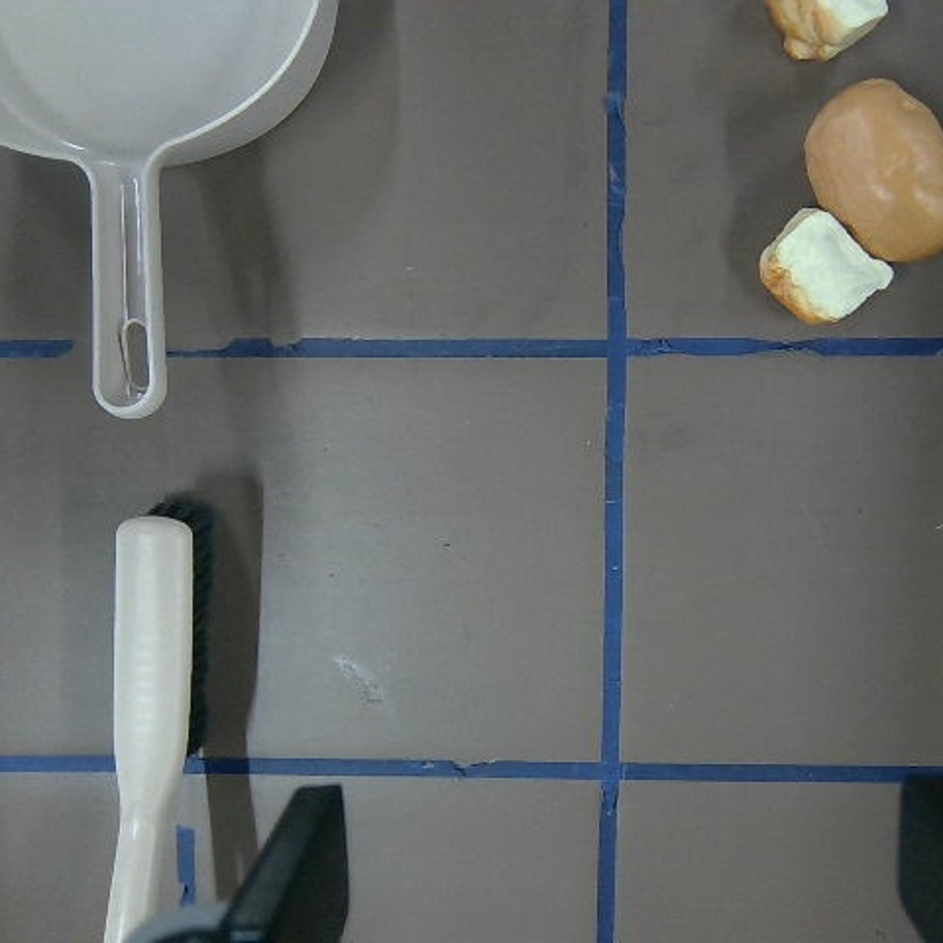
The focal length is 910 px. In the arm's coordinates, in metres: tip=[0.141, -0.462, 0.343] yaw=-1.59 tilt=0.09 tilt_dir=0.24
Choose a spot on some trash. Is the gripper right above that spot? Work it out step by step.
Trash: pixel (883, 171)
Where the gripper would land: (588, 562)
Error right in the picture ~ 0.144 m
Error up in the picture ~ 0.193 m
Picture right, in the arm's axes = (cos(yaw), sin(yaw)) = (cos(-1.59), sin(-1.59)) = (-0.019, -1.000)
Picture up, in the arm's axes = (-sin(yaw), cos(yaw)) = (1.000, -0.019)
Move = error right * picture right + error up * picture up = 0.144 * (-0.019, -1.000) + 0.193 * (1.000, -0.019) = (0.190, -0.148) m
Target = tip + move = (0.141, -0.462) + (0.190, -0.148) = (0.331, -0.610) m
Length of the move = sqrt(0.190**2 + (-0.148)**2) = 0.241 m
Lined up (within 0.02 m)? 0.241 >= 0.02, so no
